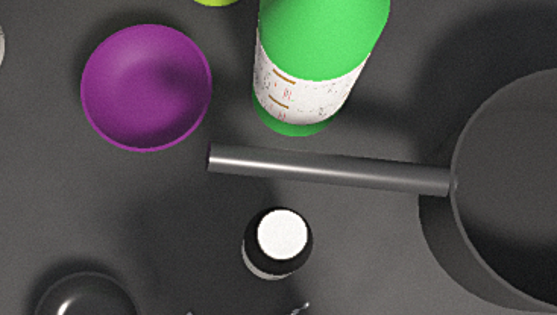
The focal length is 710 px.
> Give me the direct distance from the bottle located at x=324, y=8 to the surface at x=531, y=177. (in mm) Tell me briefly.
It's about 295 mm.
> Would you say the surface at x=454, y=256 lies more than 700 mm from where the camera is?
no
> Depth ordering question: the bottle located at x=324, y=8 in front of the surface at x=345, y=200 relative to the camera?
yes
> Range to the surface at x=105, y=100 (mm)? Tell me briefly.
I'd say 608 mm.
> Could you tell me how far apart the surface at x=105, y=100 and the surface at x=176, y=105 really are (mm)? Tell me briefly.
62 mm or so.
> In this picture, how far from the camera is the surface at x=336, y=90 (mm)? Tell me briefly.
504 mm from the camera.
> How far apart, point to point, are the surface at x=336, y=90 and the surface at x=363, y=109 (mm)? Tell me briefly.
The distance is about 128 mm.
